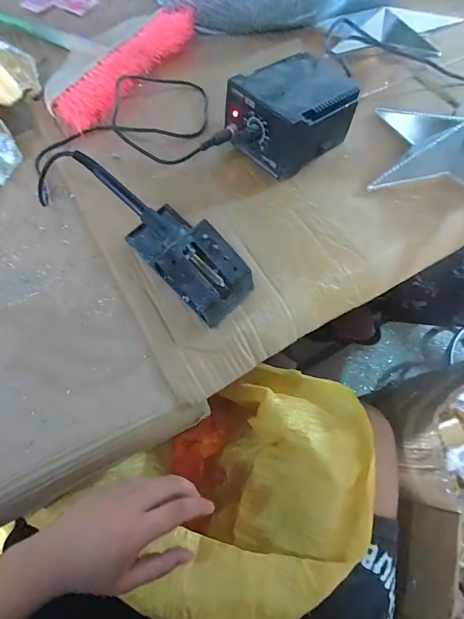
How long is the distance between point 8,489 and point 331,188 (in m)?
0.52

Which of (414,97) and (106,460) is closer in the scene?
(106,460)

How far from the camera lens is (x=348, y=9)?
600 mm

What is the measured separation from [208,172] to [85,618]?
54.3 cm

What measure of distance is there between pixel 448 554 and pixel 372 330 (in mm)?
654

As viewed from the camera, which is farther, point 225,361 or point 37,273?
point 37,273

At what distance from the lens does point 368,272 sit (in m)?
0.43

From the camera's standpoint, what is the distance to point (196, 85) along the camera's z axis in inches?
21.46

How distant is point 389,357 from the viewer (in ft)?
3.86

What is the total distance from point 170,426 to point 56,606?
0.21 meters

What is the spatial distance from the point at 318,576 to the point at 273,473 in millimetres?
113

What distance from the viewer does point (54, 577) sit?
30.5 centimetres

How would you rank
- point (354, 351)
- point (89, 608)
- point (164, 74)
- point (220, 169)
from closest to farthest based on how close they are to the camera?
point (89, 608) < point (220, 169) < point (164, 74) < point (354, 351)

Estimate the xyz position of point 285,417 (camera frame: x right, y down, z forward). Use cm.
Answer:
(6.4, 12.8, 41.4)

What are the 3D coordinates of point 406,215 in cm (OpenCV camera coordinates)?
(22.8, -12.3, 45.5)

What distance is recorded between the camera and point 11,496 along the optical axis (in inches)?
13.68

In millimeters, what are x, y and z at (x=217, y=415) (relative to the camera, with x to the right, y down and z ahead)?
(-34, 259, 844)

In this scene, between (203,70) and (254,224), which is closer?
(254,224)

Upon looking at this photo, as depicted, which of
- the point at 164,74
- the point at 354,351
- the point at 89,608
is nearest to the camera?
the point at 89,608

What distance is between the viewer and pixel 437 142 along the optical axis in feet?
1.46

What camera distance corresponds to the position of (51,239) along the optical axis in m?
0.46

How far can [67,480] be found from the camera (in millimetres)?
367

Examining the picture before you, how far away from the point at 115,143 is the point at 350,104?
1.068ft
